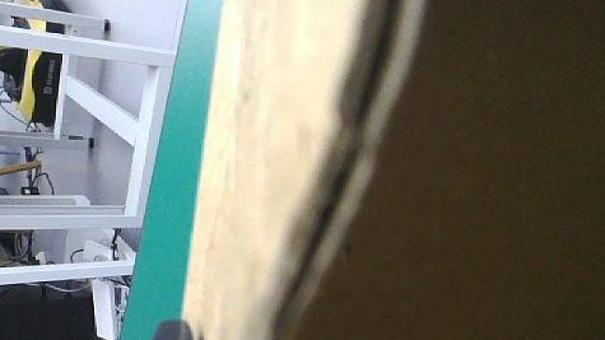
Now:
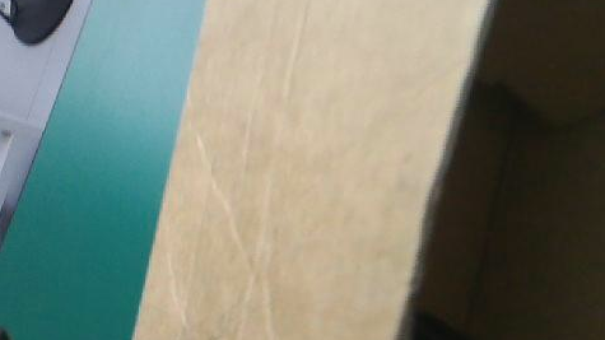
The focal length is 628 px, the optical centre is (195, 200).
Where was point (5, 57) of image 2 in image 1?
out of view
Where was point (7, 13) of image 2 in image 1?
out of view
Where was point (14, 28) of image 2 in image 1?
out of view
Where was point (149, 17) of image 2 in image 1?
out of view
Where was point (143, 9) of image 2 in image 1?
out of view
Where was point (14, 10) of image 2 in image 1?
out of view
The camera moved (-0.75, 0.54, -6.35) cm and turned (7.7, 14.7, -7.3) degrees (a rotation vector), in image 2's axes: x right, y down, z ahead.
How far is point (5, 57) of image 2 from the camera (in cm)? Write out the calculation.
Same point in image 1: out of view, so can't triangulate
Depth ≈ 321.4 cm
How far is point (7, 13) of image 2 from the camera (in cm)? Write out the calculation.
Same point in image 1: out of view, so can't triangulate
Depth ≈ 327.4 cm
